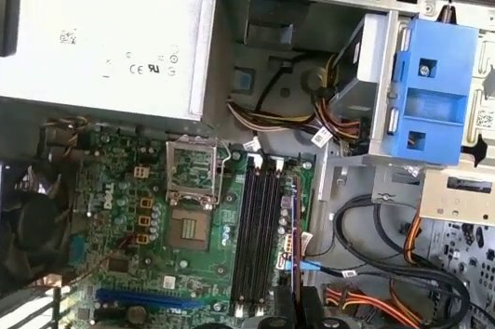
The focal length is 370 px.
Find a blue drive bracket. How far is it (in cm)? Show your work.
Position in the image: (432, 72)
Opposite edges: (419, 160), (440, 22)
Apparent size = sqrt((440 - 419)^2 + (160 - 22)^2) = 140 px
True size: about 8.1 cm
Distance = focal length * true size / apparent size = 370 * 8.1 / 140 = 21.4 cm
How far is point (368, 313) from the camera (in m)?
0.33
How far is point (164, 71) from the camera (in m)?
0.22
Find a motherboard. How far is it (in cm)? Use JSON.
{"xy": [181, 244], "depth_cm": 37.3}
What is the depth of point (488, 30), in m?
0.22
